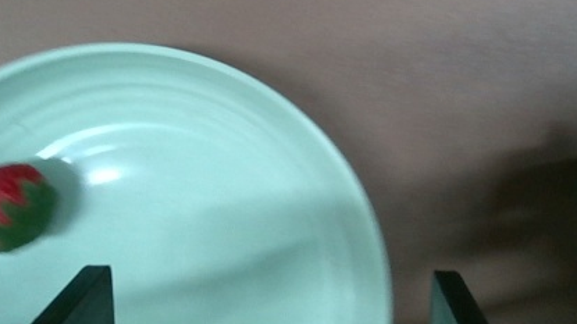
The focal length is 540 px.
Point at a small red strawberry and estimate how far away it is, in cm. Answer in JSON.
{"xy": [10, 202], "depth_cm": 18.7}
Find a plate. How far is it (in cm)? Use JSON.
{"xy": [228, 216], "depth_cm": 22.0}
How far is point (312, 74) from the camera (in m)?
0.228
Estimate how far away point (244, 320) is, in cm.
22.0
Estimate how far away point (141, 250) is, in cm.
21.7
